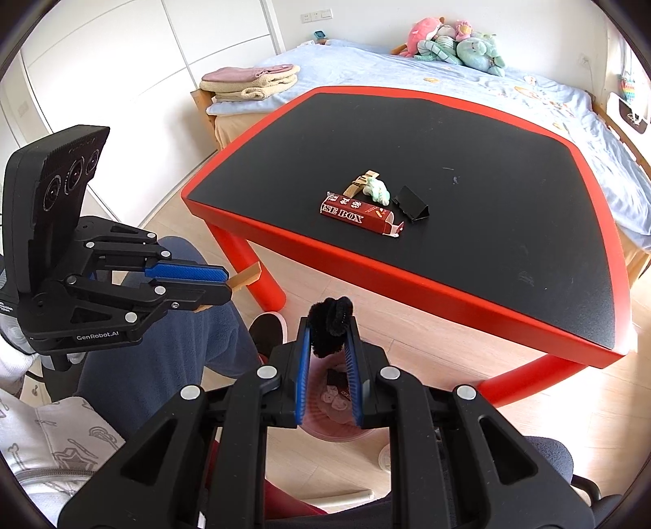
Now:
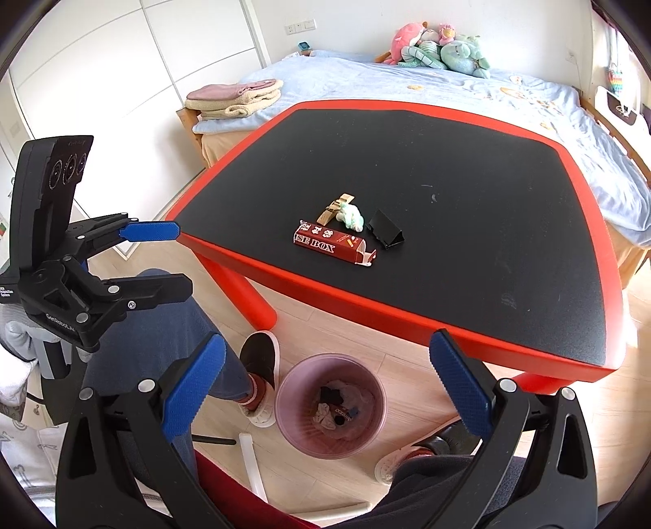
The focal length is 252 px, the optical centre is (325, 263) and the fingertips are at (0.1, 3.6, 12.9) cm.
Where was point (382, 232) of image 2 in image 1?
[408, 206]
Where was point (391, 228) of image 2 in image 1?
[417, 203]
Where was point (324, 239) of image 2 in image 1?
[352, 210]
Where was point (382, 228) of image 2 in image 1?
[408, 202]
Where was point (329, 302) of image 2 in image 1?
[356, 272]
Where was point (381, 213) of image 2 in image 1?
[407, 189]
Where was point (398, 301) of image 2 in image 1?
[424, 271]
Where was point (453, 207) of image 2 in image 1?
[472, 191]
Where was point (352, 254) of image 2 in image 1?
[381, 224]
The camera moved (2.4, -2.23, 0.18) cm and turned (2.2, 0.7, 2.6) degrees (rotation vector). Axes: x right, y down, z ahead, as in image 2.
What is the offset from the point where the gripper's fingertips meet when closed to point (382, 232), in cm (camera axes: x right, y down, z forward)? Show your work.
Match in image 1: (408, 206)
Lens distortion: too large to triangulate
Depth ≈ 25.7 cm
Right of the camera ≈ 6.0 cm
Down from the camera ≈ -3.3 cm
Offset = (right, down, depth) - fingertips = (6.0, -3.3, 25.7) - (0.1, 3.6, 12.9) = (5.9, -6.9, 12.8) cm
Would the fingertips close on that exact spot? no
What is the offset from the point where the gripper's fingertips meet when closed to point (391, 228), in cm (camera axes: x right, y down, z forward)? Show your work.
Match in image 1: (417, 203)
Lens distortion: too large to triangulate
Depth ≈ 25.0 cm
Right of the camera ≈ 6.8 cm
Down from the camera ≈ -3.6 cm
Offset = (right, down, depth) - fingertips = (6.8, -3.6, 25.0) - (0.1, 3.6, 12.9) = (6.7, -7.2, 12.1) cm
Would the fingertips close on that exact spot? no
